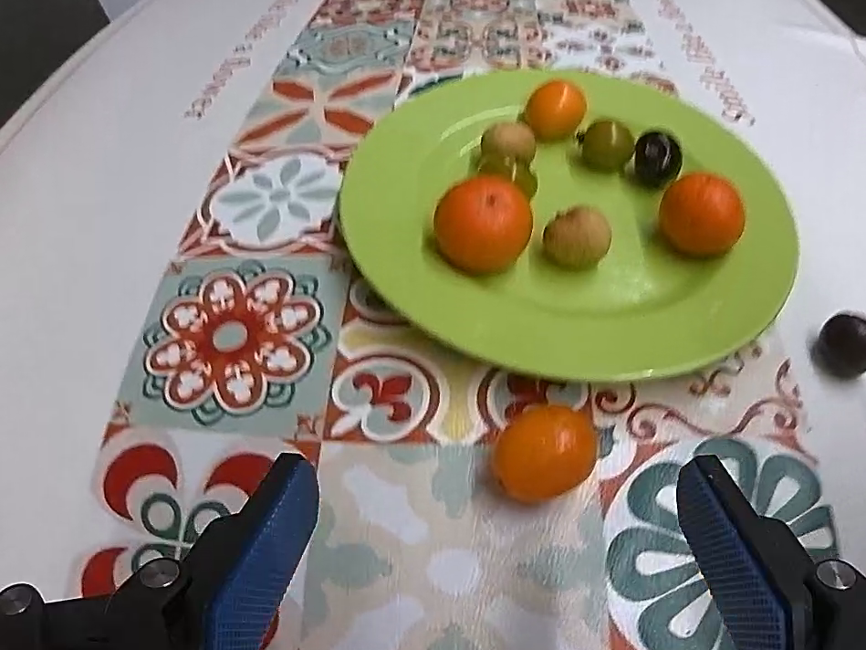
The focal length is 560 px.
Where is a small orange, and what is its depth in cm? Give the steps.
Pixel: (547, 449)
Edges: (495, 476), (593, 427)
Apparent span = √((593 - 495)² + (476 - 427)²) = 110 px
Physical span ≈ 3.4 cm
Distance from the camera = focal length × physical span / apparent span = 560 × 3.4 / 110 = 17.3 cm
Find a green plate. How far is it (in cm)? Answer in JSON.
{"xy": [652, 313], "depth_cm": 22.0}
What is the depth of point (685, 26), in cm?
44.4
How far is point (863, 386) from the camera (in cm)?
21.5
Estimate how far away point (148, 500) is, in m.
0.174
